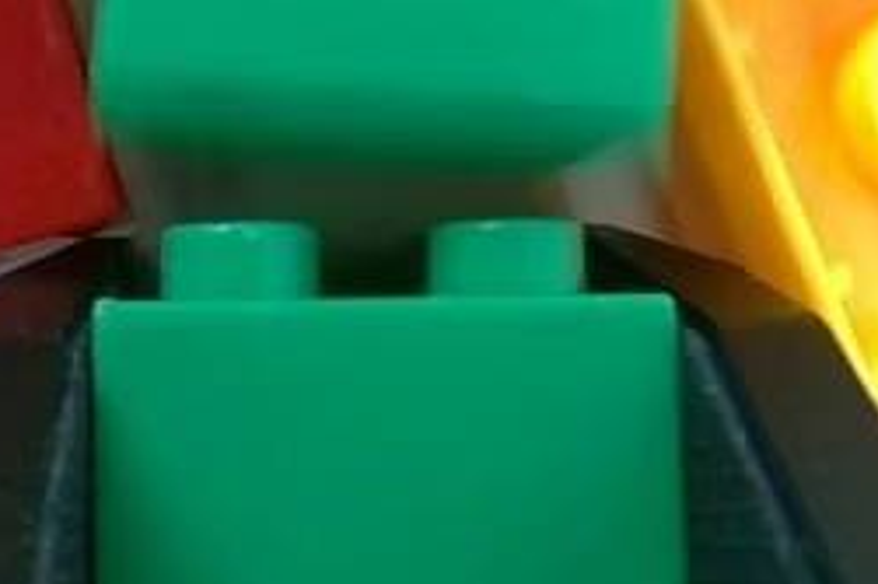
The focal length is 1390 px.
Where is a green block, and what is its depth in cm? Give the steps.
Position in the image: (432, 473)
Edge pixels: (95, 445), (675, 439)
Size in the image = sqrt((675 - 95)**2 + (445 - 439)**2) = 580 px
Real size ~ 3.2 cm
Depth = focal length * real size / size in the image = 1390 * 3.2 / 580 = 7.7 cm
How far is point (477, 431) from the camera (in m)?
0.075
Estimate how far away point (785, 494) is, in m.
0.067
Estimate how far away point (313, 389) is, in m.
0.076
